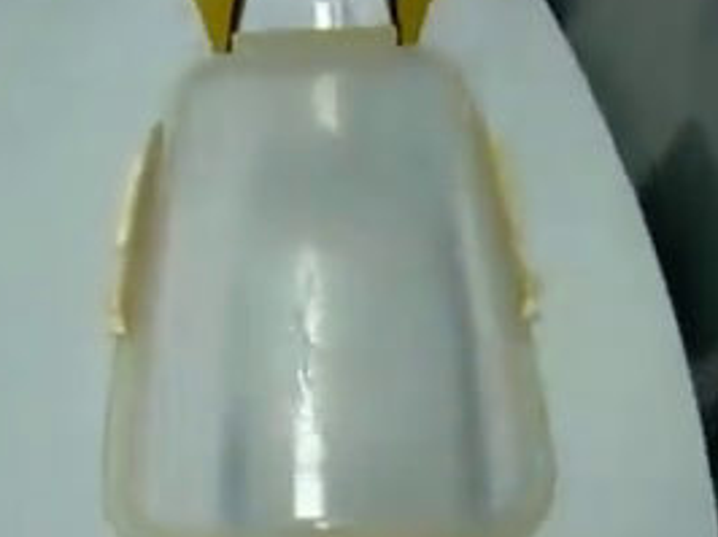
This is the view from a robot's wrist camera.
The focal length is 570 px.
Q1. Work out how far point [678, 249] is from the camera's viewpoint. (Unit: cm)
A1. 32 cm

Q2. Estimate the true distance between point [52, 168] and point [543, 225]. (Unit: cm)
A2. 31 cm

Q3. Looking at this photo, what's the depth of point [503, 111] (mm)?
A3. 348 mm

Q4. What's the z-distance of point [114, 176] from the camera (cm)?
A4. 33 cm

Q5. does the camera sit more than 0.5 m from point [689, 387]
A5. no

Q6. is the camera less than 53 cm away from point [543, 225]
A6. yes

